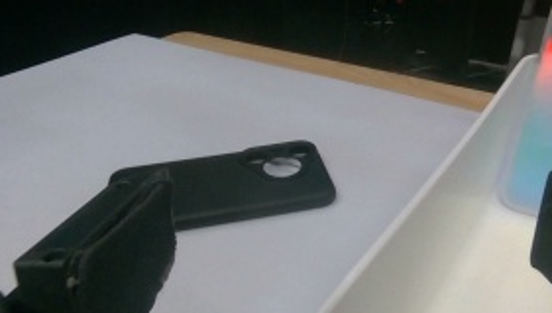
Prompt: How far does point <128, 24> lie from the point of view of this shot? Give it in centimetres. Round it.
Response: Approximately 142 cm

Prompt: How far does point <354, 193> lie from the point of view of this shot? Give it in centimetres. Round it.
Response: Approximately 31 cm

Prompt: How far does point <492, 67> lie from the point of view of this shot? Give it in centimetres. Round it.
Response: Approximately 195 cm

